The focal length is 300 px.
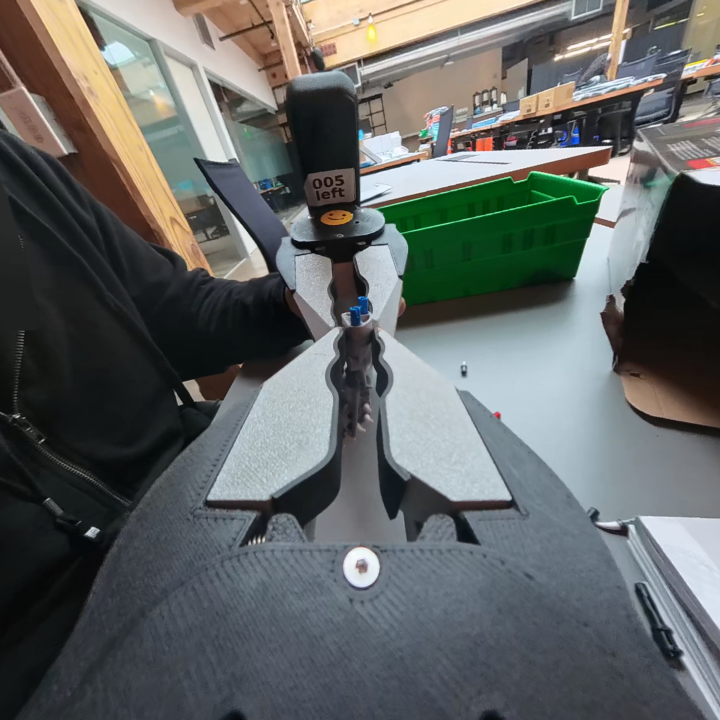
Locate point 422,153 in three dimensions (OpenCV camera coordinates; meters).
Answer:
(0.526, -1.730, 2.528)

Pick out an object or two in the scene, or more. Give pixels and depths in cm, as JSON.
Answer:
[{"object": "green bin", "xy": [495, 241], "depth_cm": 35.8}, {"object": "grey lego assembly", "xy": [355, 374], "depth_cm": 15.3}, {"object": "torn cardboard box", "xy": [670, 296], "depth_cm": 30.5}]

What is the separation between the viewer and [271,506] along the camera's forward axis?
63mm

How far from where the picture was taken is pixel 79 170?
728 mm

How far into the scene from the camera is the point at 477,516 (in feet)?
0.202

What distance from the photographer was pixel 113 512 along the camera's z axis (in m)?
0.282

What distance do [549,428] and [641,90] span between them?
3509mm

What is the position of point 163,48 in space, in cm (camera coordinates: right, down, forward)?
(-223.7, -354.4, 344.2)

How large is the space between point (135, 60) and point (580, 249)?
16.142 ft

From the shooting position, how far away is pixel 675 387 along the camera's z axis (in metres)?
0.220

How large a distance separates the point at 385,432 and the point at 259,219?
4.593ft

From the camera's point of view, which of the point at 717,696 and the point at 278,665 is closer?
the point at 278,665

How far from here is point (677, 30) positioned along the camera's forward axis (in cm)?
475.4

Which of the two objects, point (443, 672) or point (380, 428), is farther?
point (380, 428)

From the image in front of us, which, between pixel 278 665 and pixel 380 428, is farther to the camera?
pixel 380 428

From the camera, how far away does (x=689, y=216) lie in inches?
7.07

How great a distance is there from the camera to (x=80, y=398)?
288mm

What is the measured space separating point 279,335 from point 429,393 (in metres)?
0.309
